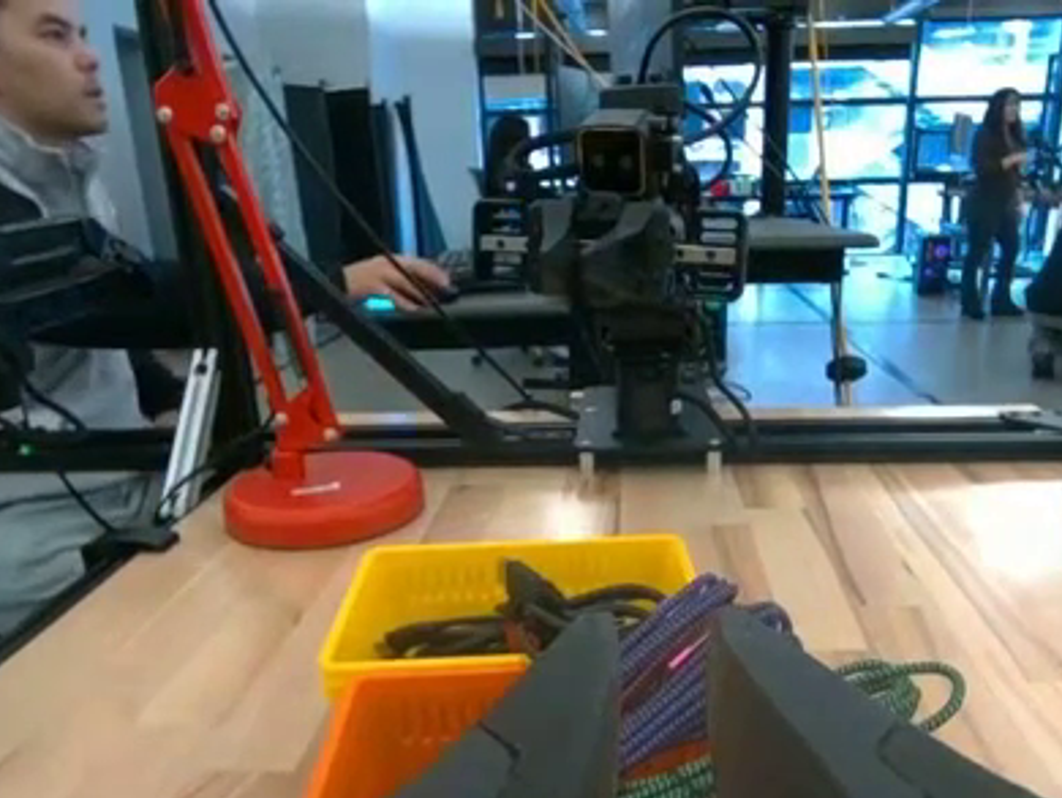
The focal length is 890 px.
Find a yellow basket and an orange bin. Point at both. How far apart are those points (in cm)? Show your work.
Yellow basket: at (417, 584), depth: about 42.8 cm
Orange bin: at (407, 712), depth: about 32.2 cm
Offset across the image: about 3.9 cm
Depth offset = 42.8 - 32.2 = 10.6 cm
Straight-line distance = sqrt(offset across the image^2 + depth offset^2) = sqrt(3.9^2 + 10.6^2) = 11.3 cm
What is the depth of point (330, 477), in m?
0.667
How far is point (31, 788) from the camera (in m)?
0.375
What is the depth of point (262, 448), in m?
0.765
